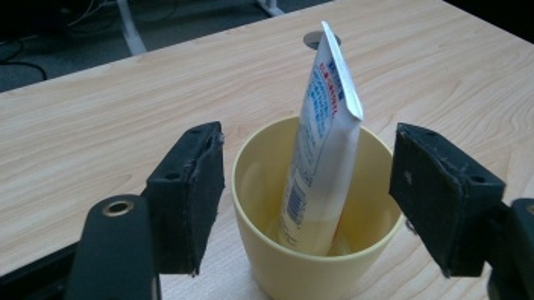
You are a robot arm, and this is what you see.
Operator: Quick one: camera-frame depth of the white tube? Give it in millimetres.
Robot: 145
